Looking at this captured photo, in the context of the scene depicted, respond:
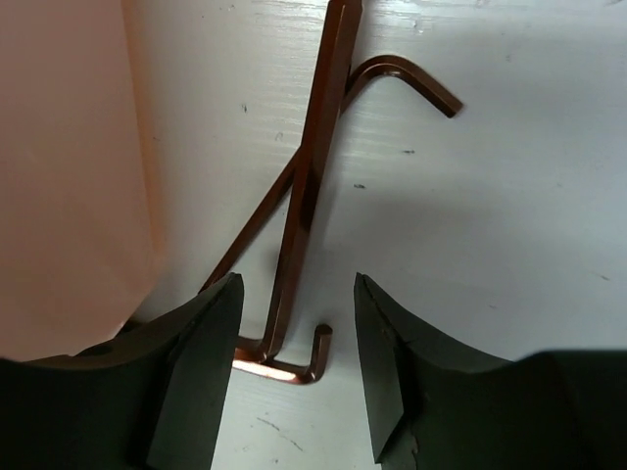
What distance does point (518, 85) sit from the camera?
0.381 ft

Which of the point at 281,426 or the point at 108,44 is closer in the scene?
the point at 108,44

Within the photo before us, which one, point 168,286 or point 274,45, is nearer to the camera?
point 274,45

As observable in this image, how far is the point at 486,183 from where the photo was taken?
132mm

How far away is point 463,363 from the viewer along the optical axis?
67 mm

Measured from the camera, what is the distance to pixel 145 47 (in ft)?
0.456

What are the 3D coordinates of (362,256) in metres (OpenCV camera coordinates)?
(0.020, 0.006, 0.158)

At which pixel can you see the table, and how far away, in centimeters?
(510, 245), 14.0 centimeters

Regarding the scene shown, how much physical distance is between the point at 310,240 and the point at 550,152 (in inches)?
3.59

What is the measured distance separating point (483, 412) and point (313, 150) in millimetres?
107

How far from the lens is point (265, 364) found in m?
0.203

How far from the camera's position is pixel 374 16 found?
0.384 ft

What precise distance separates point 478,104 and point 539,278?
0.230ft

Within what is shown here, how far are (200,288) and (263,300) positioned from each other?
0.108 feet

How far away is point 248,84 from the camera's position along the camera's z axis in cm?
13.6

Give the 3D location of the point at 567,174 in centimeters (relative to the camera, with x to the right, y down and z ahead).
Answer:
(8.3, -2.2, 12.4)

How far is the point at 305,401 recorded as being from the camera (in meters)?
0.210
